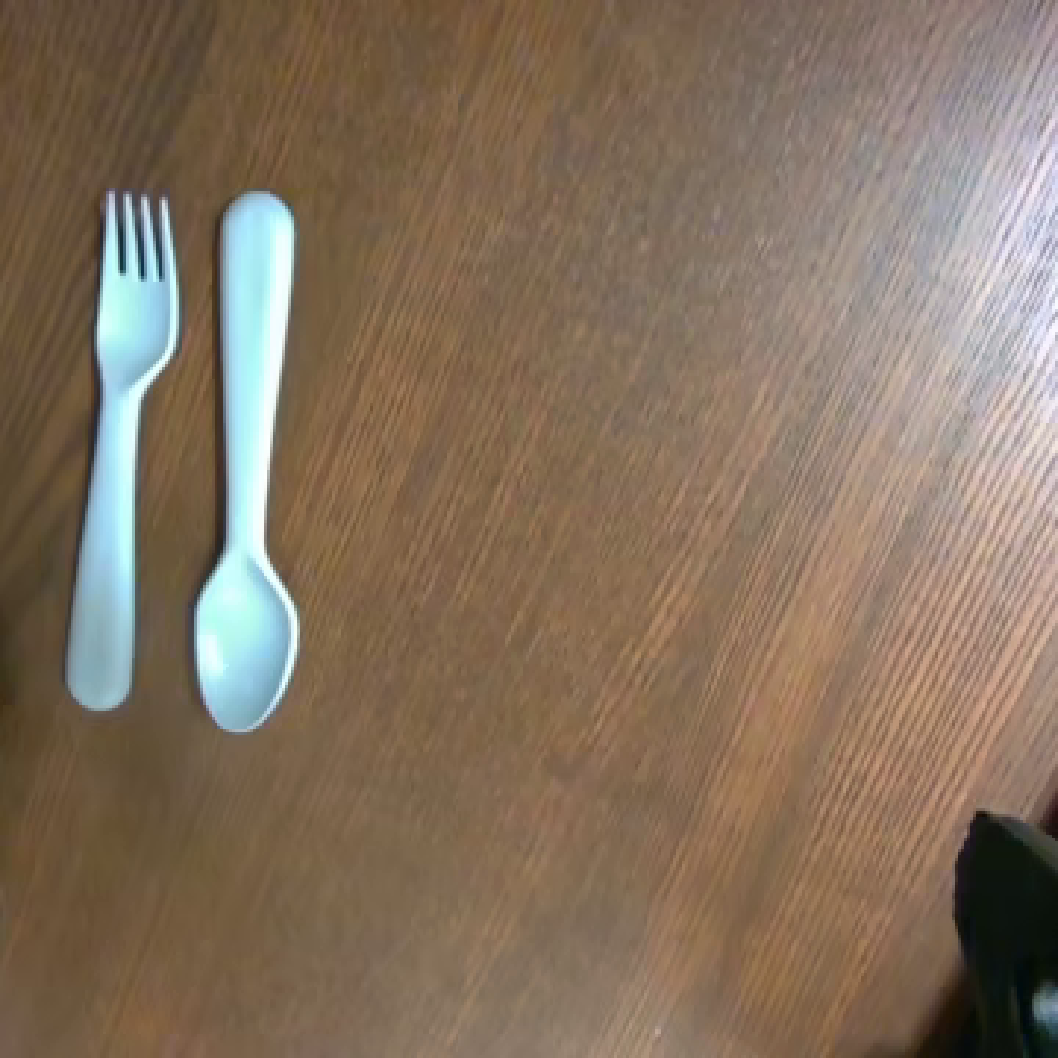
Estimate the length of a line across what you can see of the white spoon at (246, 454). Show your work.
Real size: about 16.2 cm
Edge pixels: (246, 195), (246, 730)
Apparent size = 730 - 195 = 535 px
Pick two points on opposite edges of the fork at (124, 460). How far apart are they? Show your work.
Real size: about 16.0 cm
Edge pixels: (104, 710), (147, 198)
Apparent size = sqrt((147 - 104)^2 + (710 - 198)^2) = 514 px
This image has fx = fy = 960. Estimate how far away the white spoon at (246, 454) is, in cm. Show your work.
Depth = focal length * real size / apparent size = 960 * 16.2 / 535 = 29.1 cm
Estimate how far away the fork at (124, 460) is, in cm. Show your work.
Depth = focal length * real size / apparent size = 960 * 16.0 / 514 = 29.9 cm
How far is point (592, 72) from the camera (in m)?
0.27
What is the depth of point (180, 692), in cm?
31.1
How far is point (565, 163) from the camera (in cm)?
27.0
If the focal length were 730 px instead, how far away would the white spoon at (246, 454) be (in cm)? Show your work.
Depth = focal length * real size / apparent size = 730 * 16.2 / 535 = 22.1 cm
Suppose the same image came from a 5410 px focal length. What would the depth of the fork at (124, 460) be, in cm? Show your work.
Depth = focal length * real size / apparent size = 5410 * 16.0 / 514 = 168.4 cm
